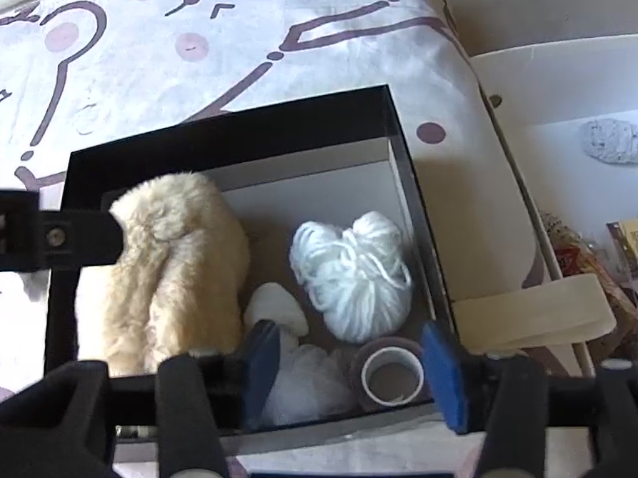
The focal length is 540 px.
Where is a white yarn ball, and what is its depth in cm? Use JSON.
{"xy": [354, 274], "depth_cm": 26.3}
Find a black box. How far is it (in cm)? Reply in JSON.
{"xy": [327, 158], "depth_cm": 33.2}
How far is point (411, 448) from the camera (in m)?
0.25
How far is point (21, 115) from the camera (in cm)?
43.0
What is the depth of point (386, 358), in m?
0.26
